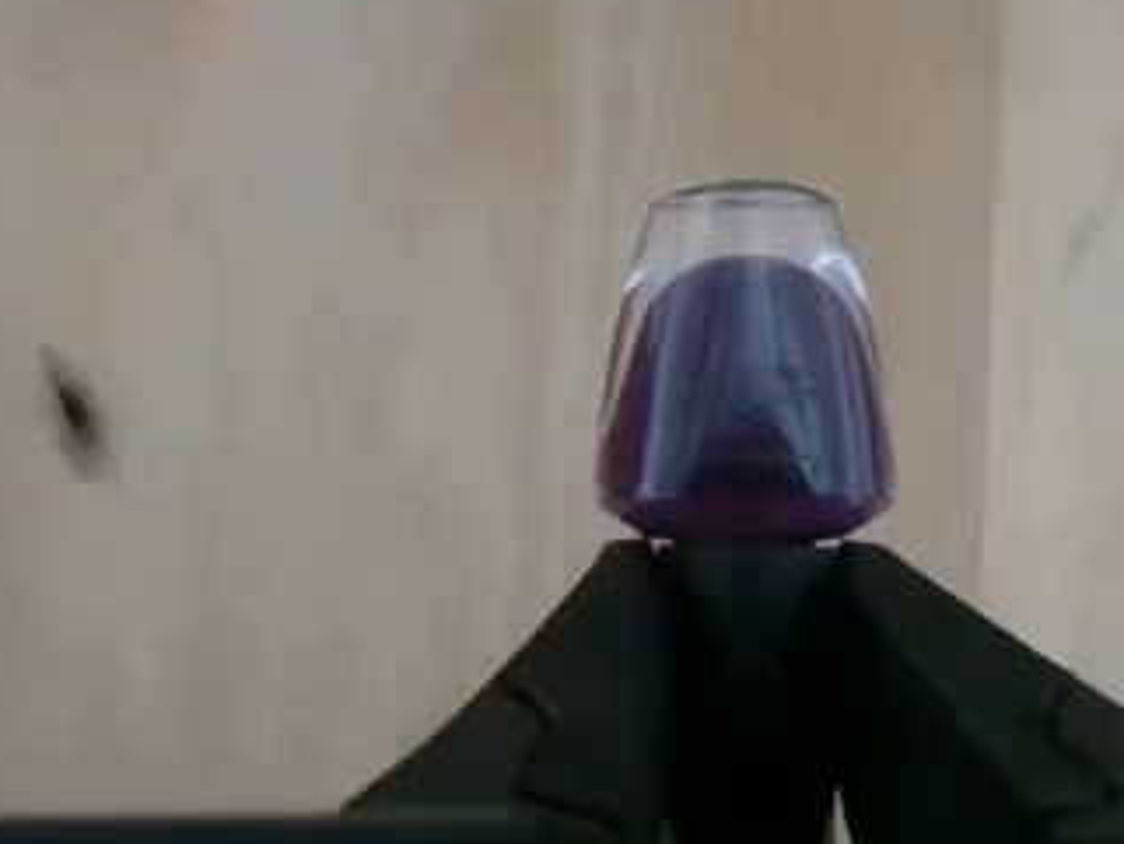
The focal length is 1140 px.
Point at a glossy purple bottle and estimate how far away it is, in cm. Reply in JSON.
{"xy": [747, 450], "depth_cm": 8.9}
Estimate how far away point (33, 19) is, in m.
0.187
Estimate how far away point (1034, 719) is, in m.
0.069
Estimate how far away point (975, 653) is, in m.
0.080
